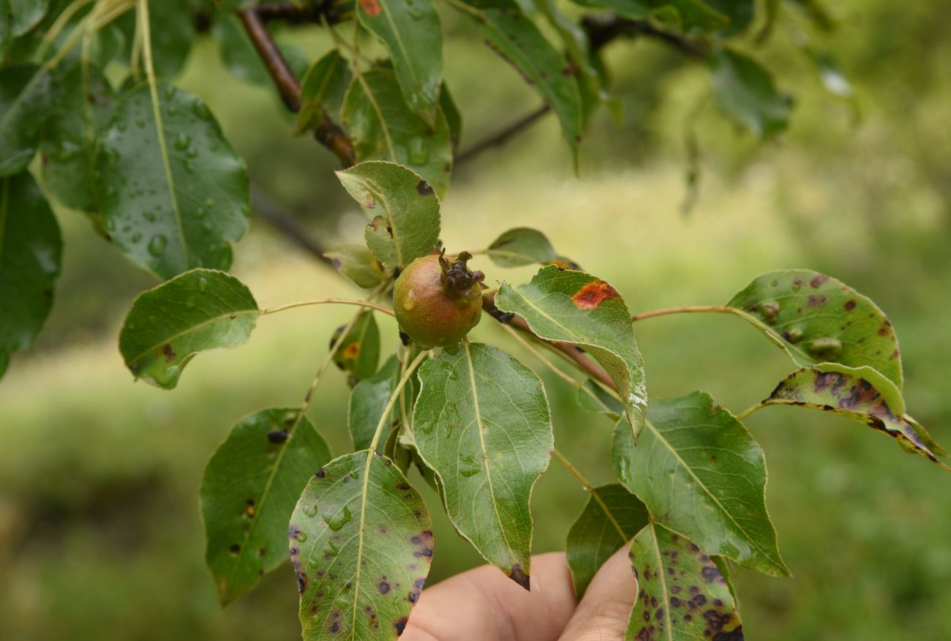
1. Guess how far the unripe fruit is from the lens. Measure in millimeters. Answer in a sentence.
It's roughly 298 mm from the lens.
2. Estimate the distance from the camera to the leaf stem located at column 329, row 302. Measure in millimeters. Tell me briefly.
Somewhere near 333 mm.
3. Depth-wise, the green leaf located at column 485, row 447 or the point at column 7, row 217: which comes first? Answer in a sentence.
That would be the green leaf located at column 485, row 447.
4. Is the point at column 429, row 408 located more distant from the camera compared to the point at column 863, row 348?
nope
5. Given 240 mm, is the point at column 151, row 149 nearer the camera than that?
nope
